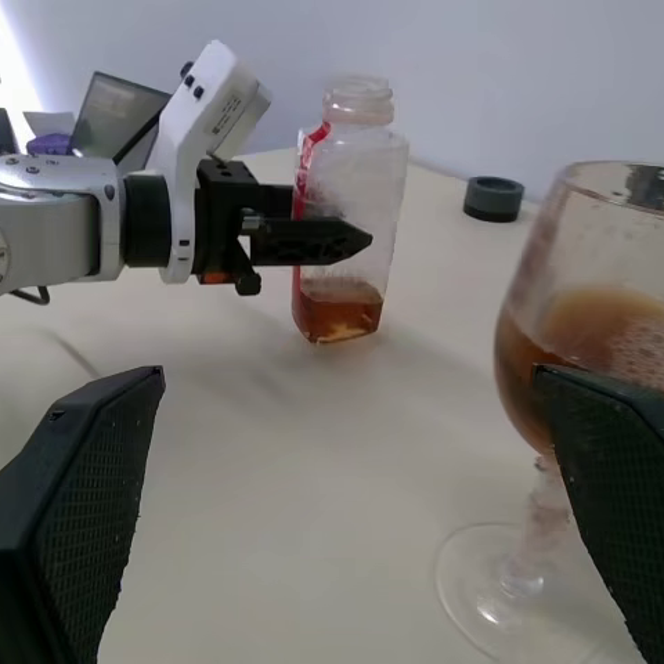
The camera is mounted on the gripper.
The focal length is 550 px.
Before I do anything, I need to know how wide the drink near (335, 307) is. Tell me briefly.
Probably around 6.3 centimetres.

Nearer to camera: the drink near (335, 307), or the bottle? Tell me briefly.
The bottle.

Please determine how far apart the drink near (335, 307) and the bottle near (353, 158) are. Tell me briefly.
Close to 10.3 centimetres.

